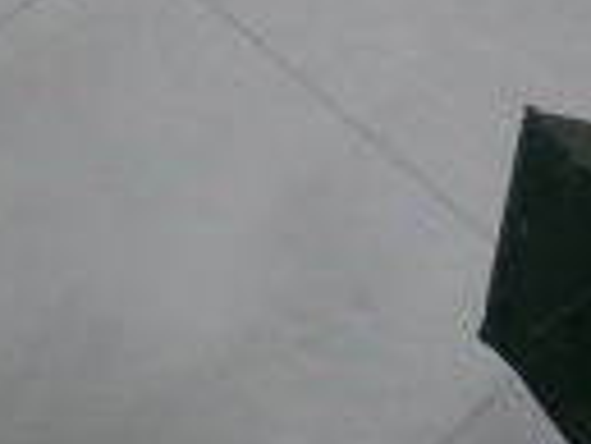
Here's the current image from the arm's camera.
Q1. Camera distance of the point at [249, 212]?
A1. 0.15 m

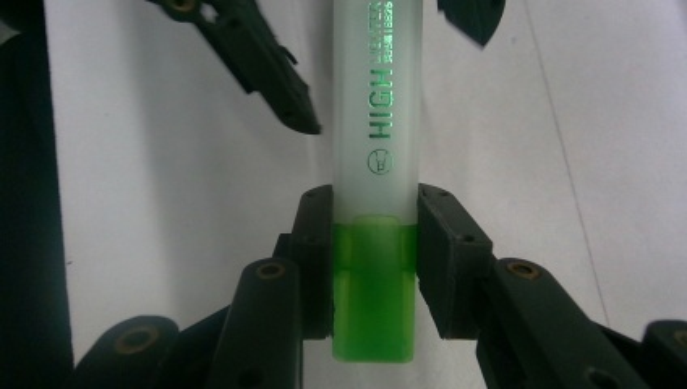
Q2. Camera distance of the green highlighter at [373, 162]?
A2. 0.08 m

